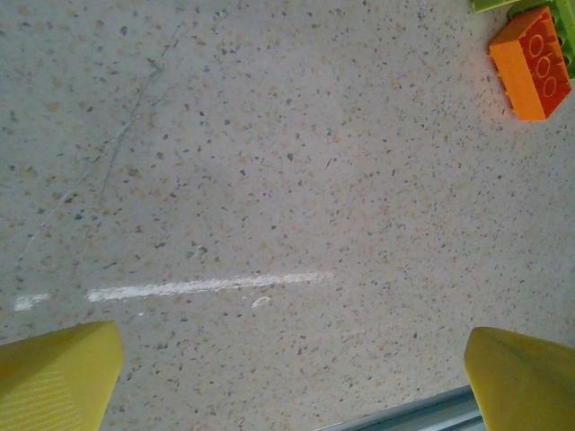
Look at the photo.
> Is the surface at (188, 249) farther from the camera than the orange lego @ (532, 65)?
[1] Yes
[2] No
2
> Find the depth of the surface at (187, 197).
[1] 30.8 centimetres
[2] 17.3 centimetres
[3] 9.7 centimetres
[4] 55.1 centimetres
2
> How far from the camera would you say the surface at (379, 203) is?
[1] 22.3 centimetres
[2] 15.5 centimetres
1
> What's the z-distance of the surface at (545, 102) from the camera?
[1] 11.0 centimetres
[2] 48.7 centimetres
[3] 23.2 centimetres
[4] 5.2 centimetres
3
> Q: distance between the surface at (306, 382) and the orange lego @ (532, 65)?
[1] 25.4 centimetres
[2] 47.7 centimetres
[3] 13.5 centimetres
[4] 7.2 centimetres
1
